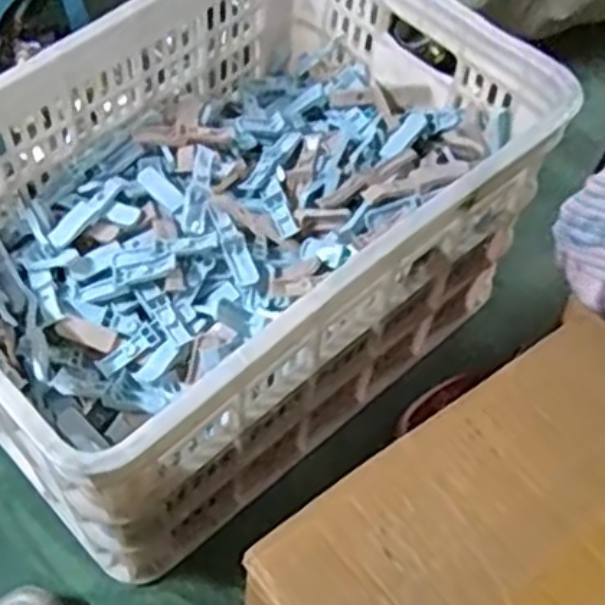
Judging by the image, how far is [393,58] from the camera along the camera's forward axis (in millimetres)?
955

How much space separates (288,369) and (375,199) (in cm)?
20.8

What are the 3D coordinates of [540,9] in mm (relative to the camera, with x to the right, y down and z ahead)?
(297, -369, 1170)

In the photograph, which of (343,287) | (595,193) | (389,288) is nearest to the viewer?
(595,193)

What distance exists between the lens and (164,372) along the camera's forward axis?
779 mm

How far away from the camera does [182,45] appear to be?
35.77 inches

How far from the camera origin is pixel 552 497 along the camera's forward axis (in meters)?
0.552

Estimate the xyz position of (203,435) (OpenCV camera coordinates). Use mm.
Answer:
(-81, 109, 705)

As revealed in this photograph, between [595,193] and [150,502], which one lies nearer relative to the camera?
[595,193]

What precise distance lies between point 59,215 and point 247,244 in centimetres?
19.5

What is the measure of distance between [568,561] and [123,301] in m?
0.465

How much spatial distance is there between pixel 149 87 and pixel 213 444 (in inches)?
16.02

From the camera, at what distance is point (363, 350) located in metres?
0.845

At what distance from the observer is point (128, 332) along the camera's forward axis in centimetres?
80.7

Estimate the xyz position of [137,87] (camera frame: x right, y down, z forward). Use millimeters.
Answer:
(-171, -221, 900)

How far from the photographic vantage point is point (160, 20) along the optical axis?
857 millimetres

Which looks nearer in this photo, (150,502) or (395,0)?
(150,502)

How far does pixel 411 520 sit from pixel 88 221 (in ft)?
1.562

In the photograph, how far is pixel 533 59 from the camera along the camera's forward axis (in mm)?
813

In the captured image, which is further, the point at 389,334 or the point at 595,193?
the point at 389,334

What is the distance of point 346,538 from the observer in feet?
1.730

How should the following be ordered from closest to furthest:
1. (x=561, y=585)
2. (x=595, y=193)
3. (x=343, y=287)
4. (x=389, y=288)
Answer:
(x=561, y=585)
(x=595, y=193)
(x=343, y=287)
(x=389, y=288)

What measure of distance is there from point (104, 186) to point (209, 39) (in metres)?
0.202
